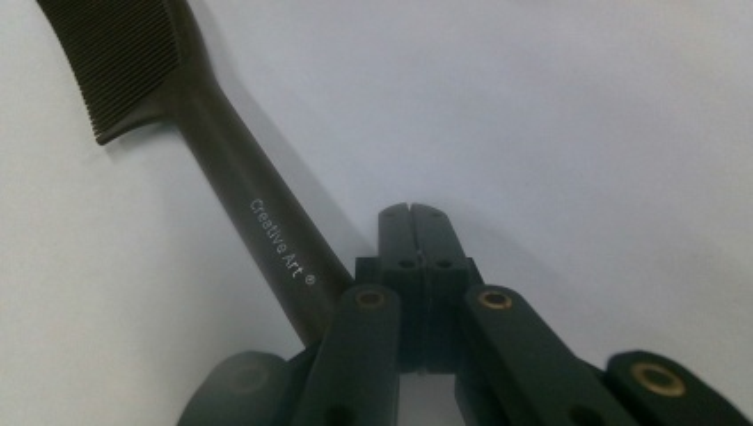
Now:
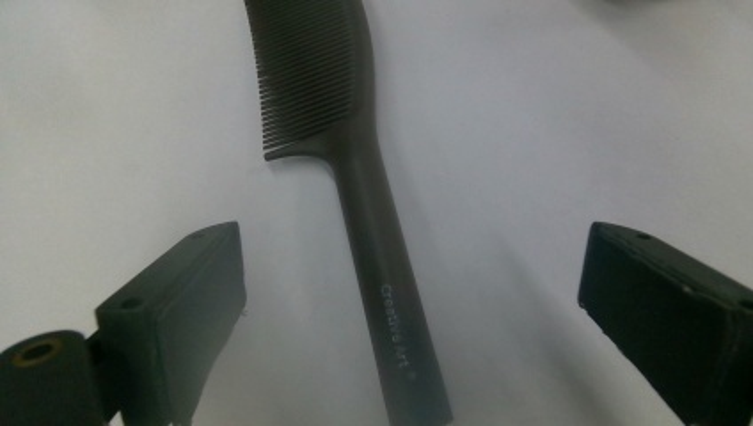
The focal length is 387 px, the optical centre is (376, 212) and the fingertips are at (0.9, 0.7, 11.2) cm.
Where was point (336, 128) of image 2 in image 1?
[167, 81]
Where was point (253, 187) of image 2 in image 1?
[95, 177]
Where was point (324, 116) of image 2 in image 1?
[150, 77]
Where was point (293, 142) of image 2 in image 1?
[124, 114]
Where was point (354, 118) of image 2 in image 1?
[185, 64]
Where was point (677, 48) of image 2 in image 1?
out of view
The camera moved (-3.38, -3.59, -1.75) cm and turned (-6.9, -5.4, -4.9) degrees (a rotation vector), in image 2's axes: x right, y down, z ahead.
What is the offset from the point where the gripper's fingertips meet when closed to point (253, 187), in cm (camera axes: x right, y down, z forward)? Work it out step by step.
In image 1: (95, 177)
Lens distortion: small
Without the rotation = (95, 177) rotated by (6.9, 5.4, 4.9) degrees = (148, 111)
Shift in x = 148 − 253 = -105 px
Pixels from centre = 148 − 376 = -228 px
Depth = (focal length × move right − pixels from centre × move ahead) / shift = (387 × (-3.38) − (-228) × (-1.75)) / (-105) = (-1308.06 − 399) / (-105) = -1707.06 / (-105) = 16.3 cm
Right of the camera = (x − centre x) × depth / focal length = (253 − 376) × 16.3 / 387 = -5.2 cm
Down from the camera = (y − centre y) × depth / focal length = (187 − 212) × 16.3 / 387 = -1.1 cm
Offset = (right, down, depth) − fingertips = (-5.2, -1.1, 16.3) − (0.9, 0.7, 11.2) = (-6.1, -1.8, 5.1) cm
Between the fingers? no
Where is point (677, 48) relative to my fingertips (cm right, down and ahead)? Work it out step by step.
In image 1: out of view, so can't triangulate
Depth ≈ 14.4 cm
Right of the camera = (x − centre x) × depth / focal length = (677 − 376) × 14.4 / 387 = 11.2 cm
Down from the camera = (y − centre y) × depth / focal length = (48 − 212) × 14.4 / 387 = -6.1 cm
Offset = (right, down, depth) − fingertips = (11.2, -6.1, 14.4) − (0.9, 0.7, 11.2) = (10.3, -6.8, 3.2) cm
Between the fingers? no
